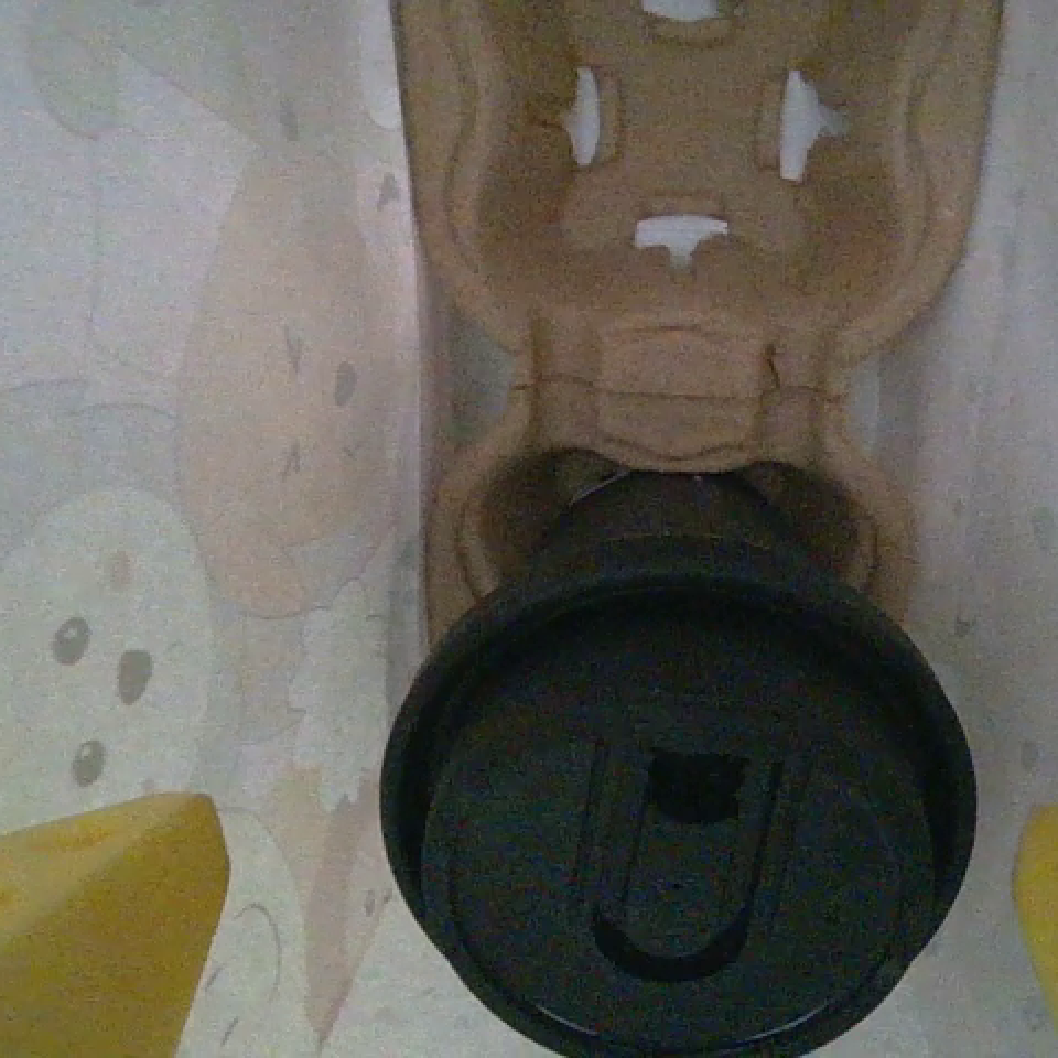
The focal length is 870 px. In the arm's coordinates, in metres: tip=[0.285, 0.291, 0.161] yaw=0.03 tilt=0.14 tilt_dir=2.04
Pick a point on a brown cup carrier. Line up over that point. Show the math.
Brown cup carrier: pixel (805, 133)
Spot straight below the gripper: (629, 739)
Gap right in the image ≈ 0.032 m
Gap up in the image ≈ 0.082 m
Image right, in the arm's axes = (cos(yaw), sin(yaw)) = (cos(0.03), sin(0.03)) = (1.000, 0.030)
Image up, in the arm's axes = (-sin(yaw), cos(yaw)) = (-0.030, 1.000)
Move = gap right · image right + gap up · image up = 0.032 · (1.000, 0.030) + 0.082 · (-0.030, 1.000) = (0.030, 0.083) m
Target = tip + move = (0.285, 0.291) + (0.030, 0.083) = (0.315, 0.374) m
Length of the move = √(0.030² + 0.083²) = 0.088 m
Lined up to begin with (within 0.02 m)? 0.088 ≥ 0.02, so no
